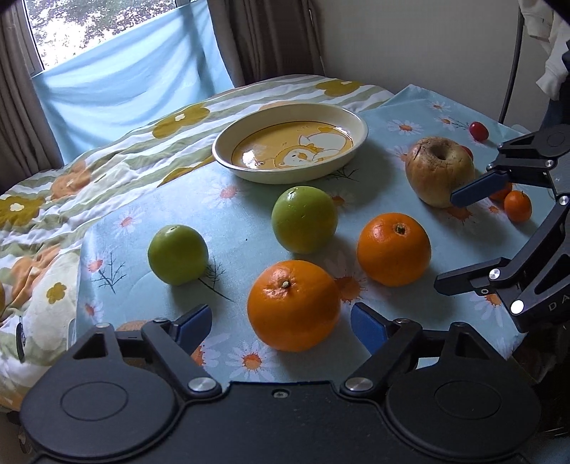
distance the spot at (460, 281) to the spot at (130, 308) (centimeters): 27.0
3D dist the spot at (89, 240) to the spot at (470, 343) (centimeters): 40.3
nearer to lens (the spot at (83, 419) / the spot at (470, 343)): spot at (83, 419)
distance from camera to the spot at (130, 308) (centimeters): 22.1
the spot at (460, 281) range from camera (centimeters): 13.4
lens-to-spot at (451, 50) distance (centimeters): 61.3
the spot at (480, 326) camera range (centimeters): 15.6
